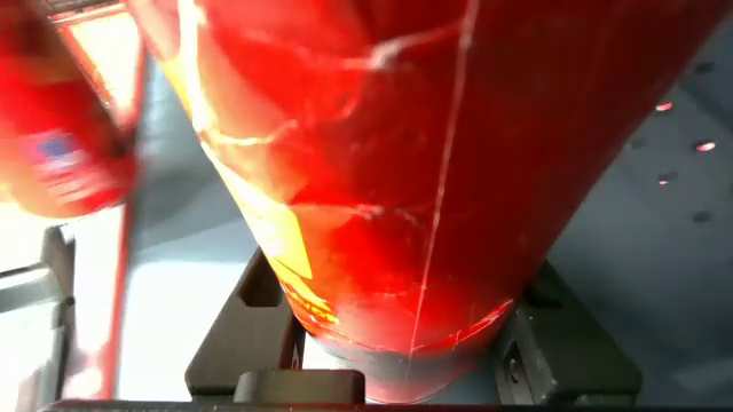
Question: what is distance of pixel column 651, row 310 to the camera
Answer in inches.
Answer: 7.0

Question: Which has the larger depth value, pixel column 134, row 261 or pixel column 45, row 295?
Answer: pixel column 45, row 295

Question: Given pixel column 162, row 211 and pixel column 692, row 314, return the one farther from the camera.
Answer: pixel column 162, row 211

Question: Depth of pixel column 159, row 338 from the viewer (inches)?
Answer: 7.6

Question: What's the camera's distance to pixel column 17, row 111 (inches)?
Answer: 5.7

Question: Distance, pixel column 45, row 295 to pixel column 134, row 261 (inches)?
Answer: 8.3

